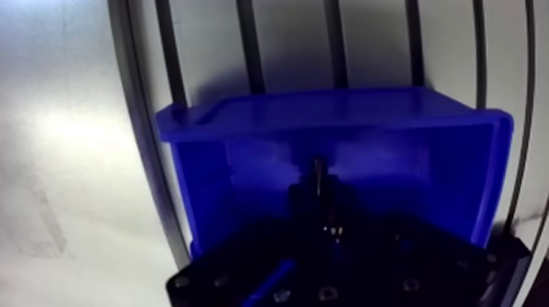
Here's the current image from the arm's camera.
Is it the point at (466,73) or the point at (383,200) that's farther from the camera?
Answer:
The point at (383,200)
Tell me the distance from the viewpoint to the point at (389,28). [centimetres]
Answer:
16.3 centimetres
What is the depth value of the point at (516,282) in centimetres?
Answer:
19.2 centimetres
